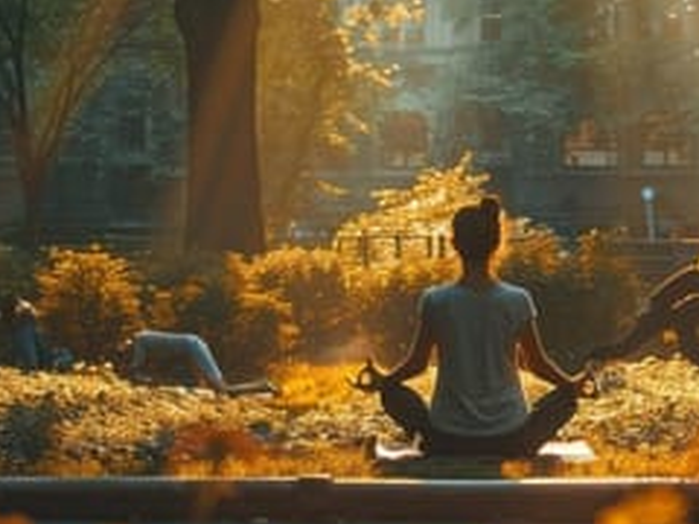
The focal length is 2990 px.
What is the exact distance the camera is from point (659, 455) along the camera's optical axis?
17.5 metres

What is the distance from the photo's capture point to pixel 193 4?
109 ft

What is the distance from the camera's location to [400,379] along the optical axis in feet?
54.4

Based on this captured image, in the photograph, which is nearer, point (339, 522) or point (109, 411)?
point (339, 522)

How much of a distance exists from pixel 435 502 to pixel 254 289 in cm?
1548

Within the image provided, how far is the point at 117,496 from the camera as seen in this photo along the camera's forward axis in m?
15.1

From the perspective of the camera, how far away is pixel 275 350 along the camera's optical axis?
29.9 meters

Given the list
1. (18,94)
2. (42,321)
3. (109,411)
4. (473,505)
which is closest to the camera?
(473,505)

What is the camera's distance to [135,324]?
28643mm

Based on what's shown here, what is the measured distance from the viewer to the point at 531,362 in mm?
16744

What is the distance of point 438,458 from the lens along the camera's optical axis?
16.5m

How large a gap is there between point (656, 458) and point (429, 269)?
591 inches

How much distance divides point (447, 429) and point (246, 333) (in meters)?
13.1

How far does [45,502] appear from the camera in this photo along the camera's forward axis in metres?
15.1

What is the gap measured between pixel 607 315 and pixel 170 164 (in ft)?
162

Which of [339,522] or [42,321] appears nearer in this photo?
[339,522]

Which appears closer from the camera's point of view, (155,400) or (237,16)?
(155,400)

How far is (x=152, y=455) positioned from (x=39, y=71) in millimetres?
48704

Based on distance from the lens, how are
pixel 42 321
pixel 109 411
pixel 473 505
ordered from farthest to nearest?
pixel 42 321 > pixel 109 411 > pixel 473 505

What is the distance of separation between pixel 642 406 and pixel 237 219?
14594mm

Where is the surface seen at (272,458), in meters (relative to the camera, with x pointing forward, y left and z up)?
(17.29, 0.44, -1.13)

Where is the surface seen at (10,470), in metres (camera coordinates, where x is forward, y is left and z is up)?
(16.67, 1.87, -1.15)

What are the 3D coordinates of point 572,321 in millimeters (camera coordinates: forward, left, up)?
(31106, -2319, -622)
